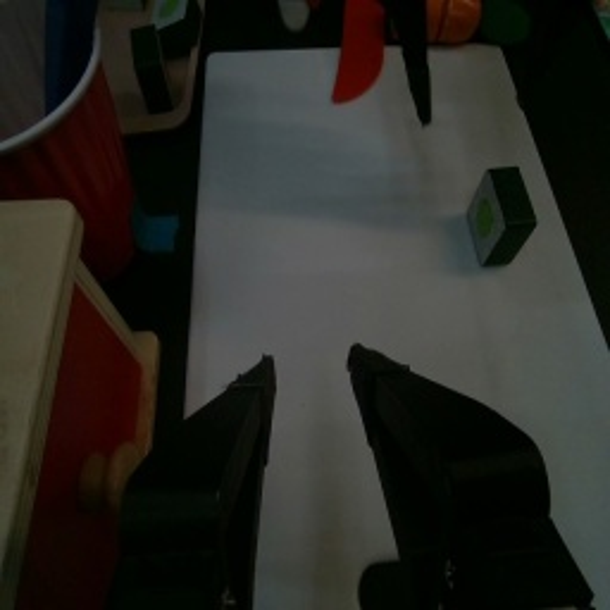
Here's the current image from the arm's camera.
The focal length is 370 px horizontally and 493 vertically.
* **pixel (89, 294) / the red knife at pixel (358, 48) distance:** 24.9 cm
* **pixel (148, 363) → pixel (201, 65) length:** 19.1 cm
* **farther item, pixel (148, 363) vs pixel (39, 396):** pixel (148, 363)
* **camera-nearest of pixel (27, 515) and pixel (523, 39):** pixel (27, 515)
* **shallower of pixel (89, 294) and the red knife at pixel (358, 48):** pixel (89, 294)
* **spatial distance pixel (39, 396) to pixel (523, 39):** 37.1 cm
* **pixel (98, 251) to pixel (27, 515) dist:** 12.7 cm
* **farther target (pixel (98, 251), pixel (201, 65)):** pixel (201, 65)
